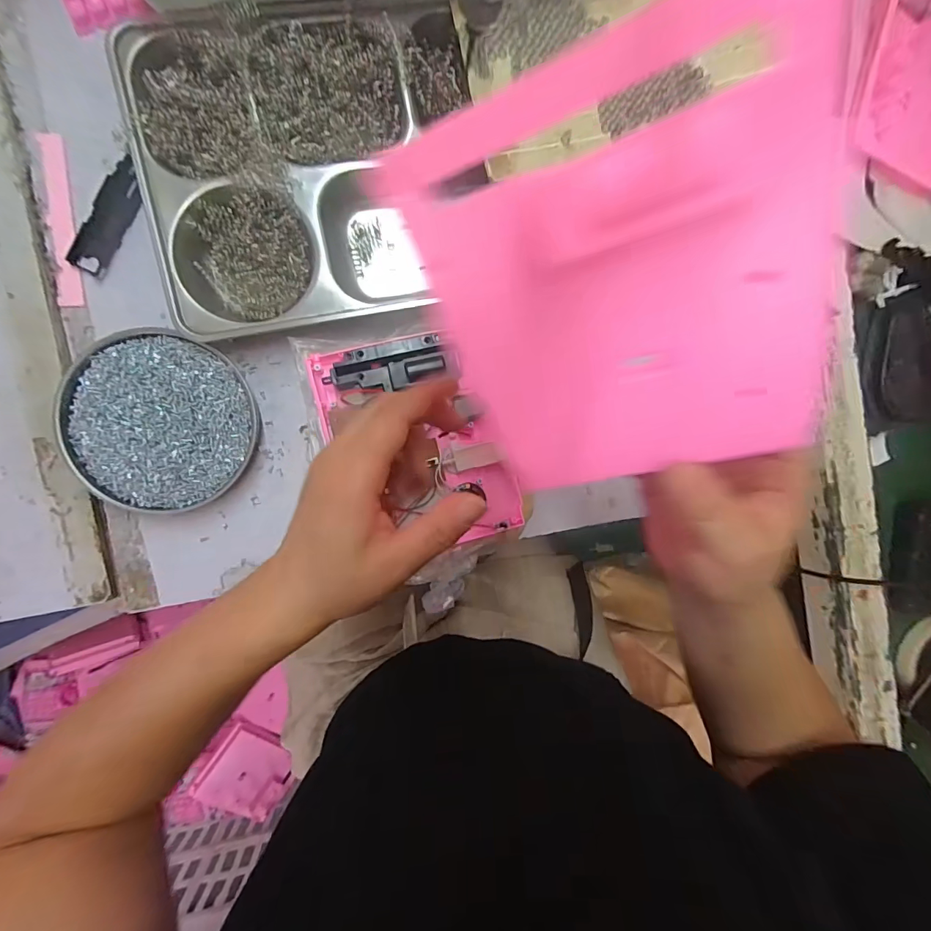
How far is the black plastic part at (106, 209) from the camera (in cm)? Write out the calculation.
Edges: (131, 156), (76, 268)
Real span ≈ 9.5 cm
Span in the image = √((131 - 76)² + (268 - 156)²) = 125 px
Focal length ≈ 440 px
Distance from the camera = focal length × real span / span in the image = 440 × 9.5 / 125 = 33.4 cm
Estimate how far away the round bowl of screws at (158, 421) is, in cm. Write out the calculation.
Edges: (55, 423), (261, 423)
Real span ≈ 15.7 cm
Span in the image = 261 - 55 = 206 px
Distance from the camera = focal length × real span / span in the image = 440 × 15.7 / 206 = 33.5 cm
